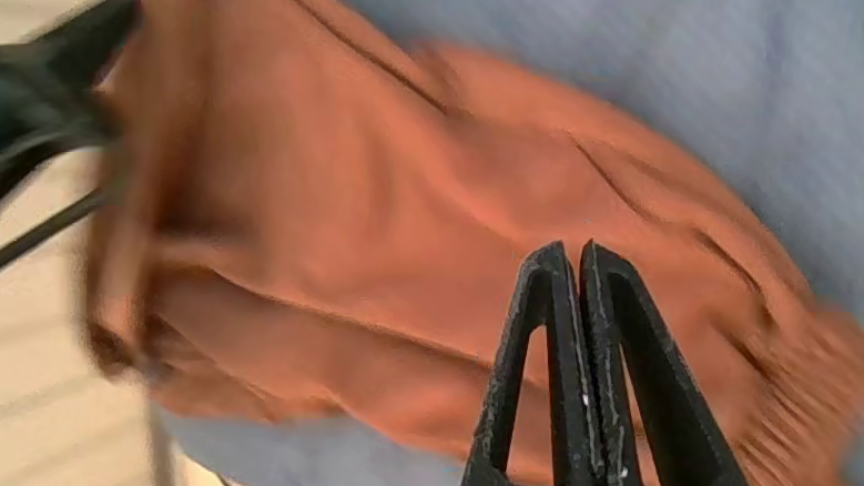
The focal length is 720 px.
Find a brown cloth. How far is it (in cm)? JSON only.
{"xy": [358, 169], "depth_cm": 37.1}
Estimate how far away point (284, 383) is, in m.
0.39
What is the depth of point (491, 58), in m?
0.33
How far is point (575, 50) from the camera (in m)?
0.34
